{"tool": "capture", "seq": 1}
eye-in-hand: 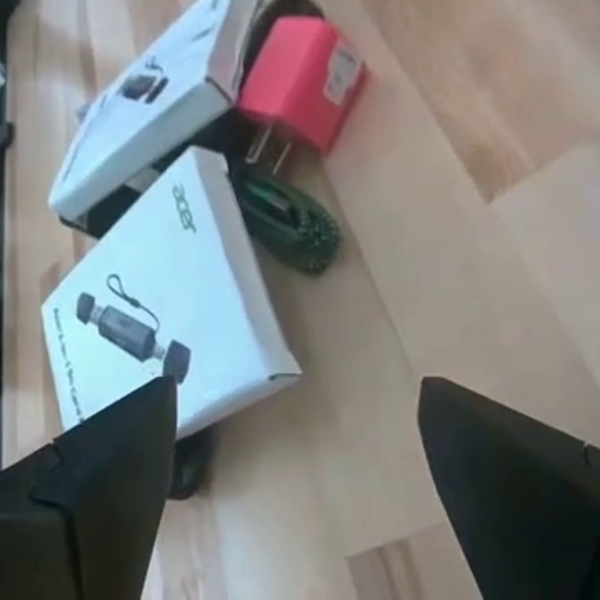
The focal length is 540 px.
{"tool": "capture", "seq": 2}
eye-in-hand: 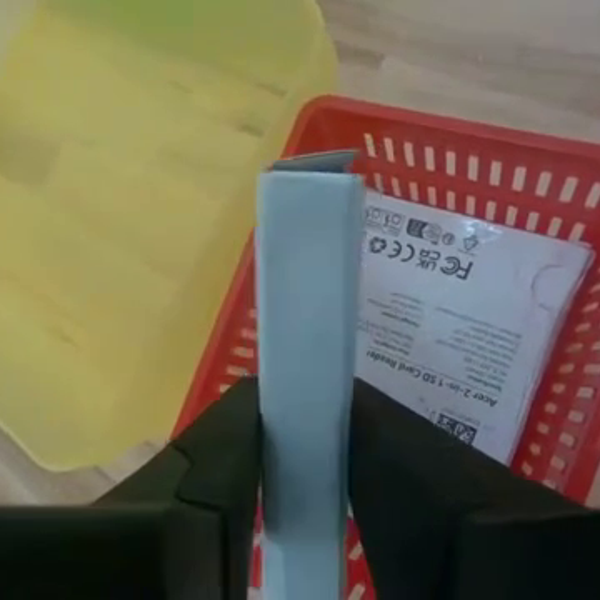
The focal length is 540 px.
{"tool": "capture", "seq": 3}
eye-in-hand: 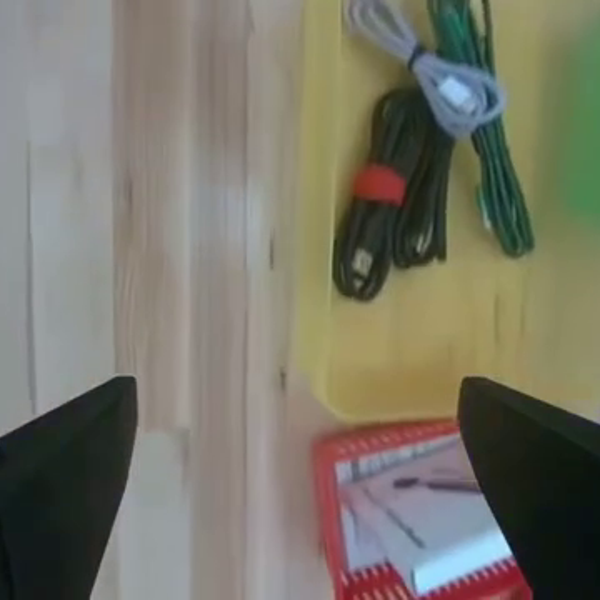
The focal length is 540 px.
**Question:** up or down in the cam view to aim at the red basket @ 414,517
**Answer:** down

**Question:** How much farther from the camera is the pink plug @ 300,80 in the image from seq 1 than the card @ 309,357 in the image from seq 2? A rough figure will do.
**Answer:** 112 millimetres

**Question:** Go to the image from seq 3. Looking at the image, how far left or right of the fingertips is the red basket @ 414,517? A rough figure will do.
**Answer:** right by 78 millimetres

